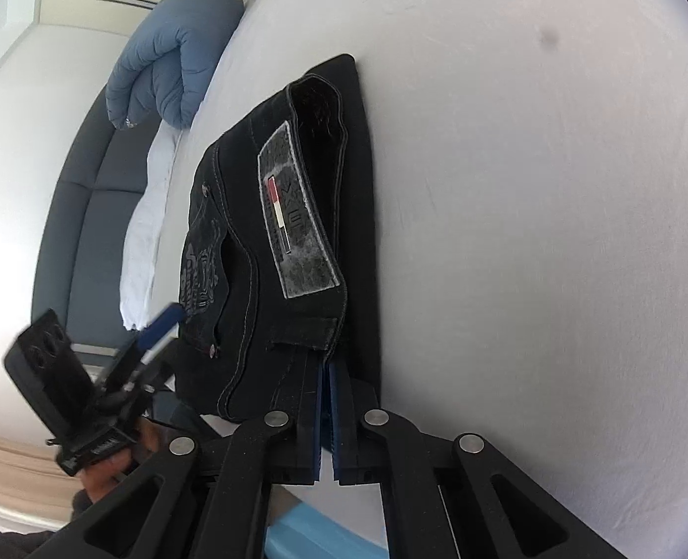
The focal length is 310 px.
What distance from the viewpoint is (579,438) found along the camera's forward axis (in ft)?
0.250

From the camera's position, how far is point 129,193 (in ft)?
5.659

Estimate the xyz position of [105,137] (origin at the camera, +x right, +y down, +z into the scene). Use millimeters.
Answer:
(-1735, -1058, 1596)

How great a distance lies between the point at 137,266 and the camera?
50.06 inches

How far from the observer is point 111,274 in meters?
1.567

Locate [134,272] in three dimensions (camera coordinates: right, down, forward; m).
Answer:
(-1.015, -0.042, 1.269)

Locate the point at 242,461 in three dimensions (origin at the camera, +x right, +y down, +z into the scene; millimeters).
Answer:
(-25, 45, 65)

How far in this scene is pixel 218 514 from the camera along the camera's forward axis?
4.8 centimetres

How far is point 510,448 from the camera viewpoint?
0.313 ft

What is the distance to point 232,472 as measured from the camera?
61 millimetres

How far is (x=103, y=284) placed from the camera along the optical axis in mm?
1518

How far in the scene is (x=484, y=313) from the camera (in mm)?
118
